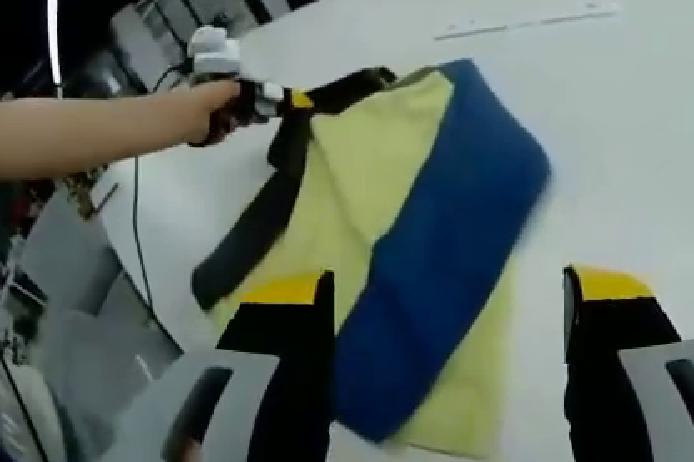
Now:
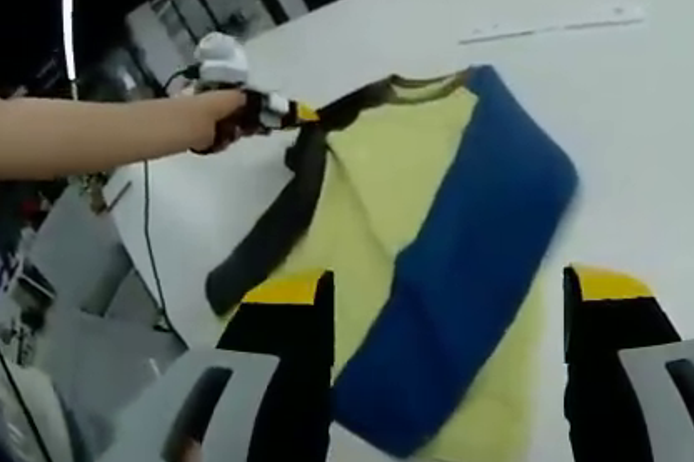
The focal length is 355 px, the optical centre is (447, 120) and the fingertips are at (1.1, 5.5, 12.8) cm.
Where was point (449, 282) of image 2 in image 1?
[423, 270]
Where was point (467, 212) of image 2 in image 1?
[442, 201]
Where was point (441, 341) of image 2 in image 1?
[415, 328]
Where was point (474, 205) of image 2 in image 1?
[449, 195]
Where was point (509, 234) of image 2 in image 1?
[482, 223]
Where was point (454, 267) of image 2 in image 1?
[428, 255]
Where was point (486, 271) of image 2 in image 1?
[458, 258]
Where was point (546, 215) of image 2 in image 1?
[518, 205]
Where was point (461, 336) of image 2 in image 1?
[434, 323]
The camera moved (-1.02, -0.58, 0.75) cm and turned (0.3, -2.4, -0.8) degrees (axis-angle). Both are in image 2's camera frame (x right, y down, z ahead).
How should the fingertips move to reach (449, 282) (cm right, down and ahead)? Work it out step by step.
Same point in image 1: (423, 270)
Lens distortion: too large to triangulate
Depth by eye ≈ 23.8 cm
Right of the camera ≈ 0.2 cm
Down from the camera ≈ 11.8 cm
From the fingertips = (right, down, depth) − fingertips = (0.2, 11.8, 23.8) − (1.1, 5.5, 12.8) = (-0.9, 6.3, 11.0) cm
If I closed now, would that point be between the fingertips? no
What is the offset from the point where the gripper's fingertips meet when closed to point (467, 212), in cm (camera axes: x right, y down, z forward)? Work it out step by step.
Same point in image 1: (442, 201)
Lens distortion: too large to triangulate
Depth by eye ≈ 28.7 cm
Right of the camera ≈ 1.7 cm
Down from the camera ≈ 7.7 cm
From the fingertips = (right, down, depth) − fingertips = (1.7, 7.7, 28.7) − (1.1, 5.5, 12.8) = (0.6, 2.2, 15.9) cm
If I closed now, would that point be between the fingertips? no
